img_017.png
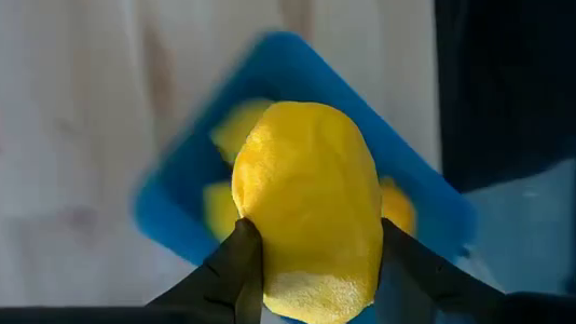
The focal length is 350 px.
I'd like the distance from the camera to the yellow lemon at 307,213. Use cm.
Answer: 8.5 cm
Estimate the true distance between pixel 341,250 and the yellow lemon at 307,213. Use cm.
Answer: 1.2 cm
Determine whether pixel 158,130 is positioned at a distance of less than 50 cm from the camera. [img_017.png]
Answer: yes
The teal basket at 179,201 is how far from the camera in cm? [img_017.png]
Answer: 18.2 cm
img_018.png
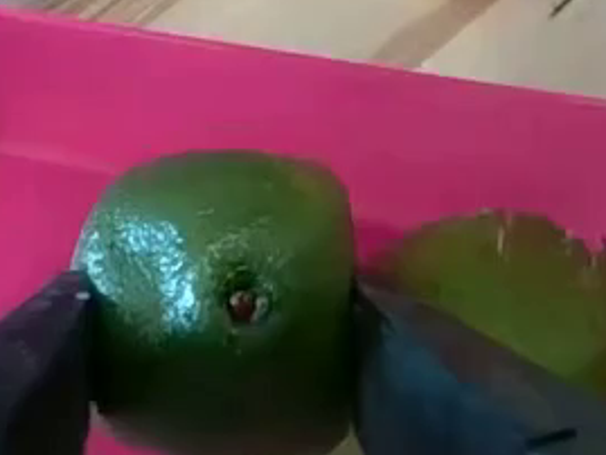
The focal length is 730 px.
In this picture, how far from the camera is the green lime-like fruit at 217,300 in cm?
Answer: 9.0 cm
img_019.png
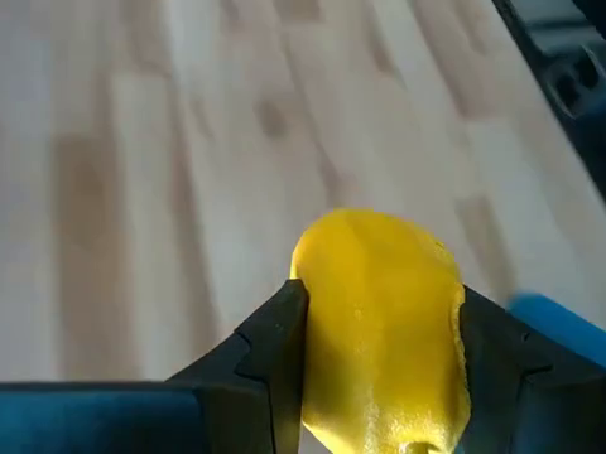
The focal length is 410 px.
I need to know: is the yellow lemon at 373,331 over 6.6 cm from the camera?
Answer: yes
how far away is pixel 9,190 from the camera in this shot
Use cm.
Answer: 27.2 cm
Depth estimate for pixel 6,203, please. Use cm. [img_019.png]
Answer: 26.9 cm
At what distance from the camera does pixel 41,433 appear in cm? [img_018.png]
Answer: 7.2 cm
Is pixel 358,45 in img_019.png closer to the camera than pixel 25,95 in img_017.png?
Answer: no
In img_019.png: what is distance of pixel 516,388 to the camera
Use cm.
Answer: 6.0 cm
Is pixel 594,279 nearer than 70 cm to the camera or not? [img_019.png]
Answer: yes
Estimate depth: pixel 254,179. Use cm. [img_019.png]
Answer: 29.3 cm
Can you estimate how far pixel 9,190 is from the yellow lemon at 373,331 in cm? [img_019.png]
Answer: 27.8 cm
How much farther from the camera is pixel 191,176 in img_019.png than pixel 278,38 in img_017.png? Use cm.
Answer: 10.0 cm
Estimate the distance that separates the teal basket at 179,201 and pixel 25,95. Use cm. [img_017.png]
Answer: 11.6 cm
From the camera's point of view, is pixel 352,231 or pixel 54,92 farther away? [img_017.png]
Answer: pixel 54,92
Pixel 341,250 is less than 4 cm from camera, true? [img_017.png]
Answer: no
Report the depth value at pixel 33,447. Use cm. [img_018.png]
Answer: 6.8 cm
